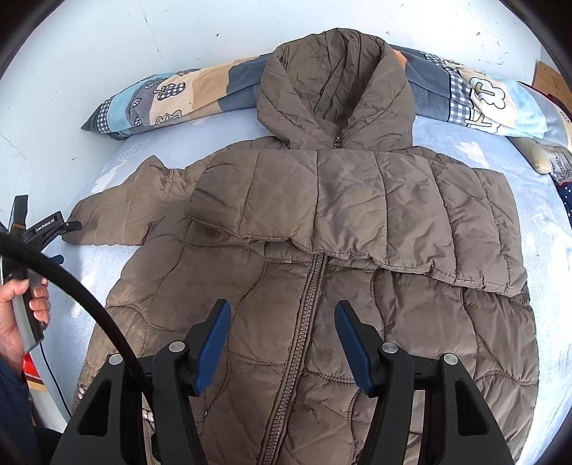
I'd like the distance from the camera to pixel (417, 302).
About 5.9 inches.

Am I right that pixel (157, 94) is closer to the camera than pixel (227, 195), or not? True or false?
false

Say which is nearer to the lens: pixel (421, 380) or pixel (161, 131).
It's pixel (421, 380).

